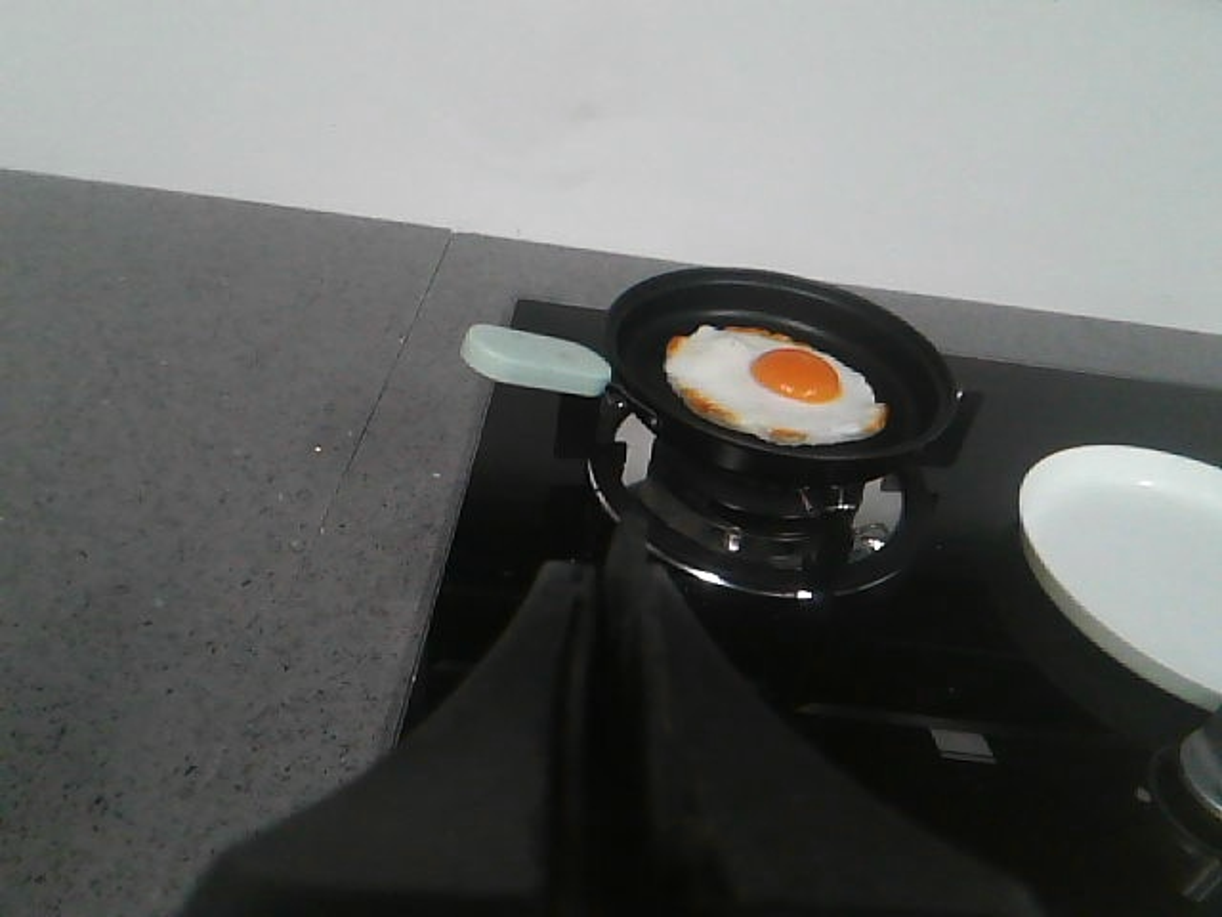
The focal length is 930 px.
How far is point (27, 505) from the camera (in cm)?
42.4
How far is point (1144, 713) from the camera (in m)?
0.394
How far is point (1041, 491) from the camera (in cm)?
48.7
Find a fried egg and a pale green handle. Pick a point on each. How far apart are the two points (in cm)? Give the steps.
Fried egg: at (760, 383), depth ≈ 43.6 cm
Pale green handle: at (506, 354), depth ≈ 35.1 cm
Gap in the image plane ≈ 10.9 cm
Depth gap = 43.6 − 35.1 = 8.5 cm
Straight-line distance = √(gap in the image plane² + depth gap²) = √(10.9² + 8.5²) = 13.8 cm
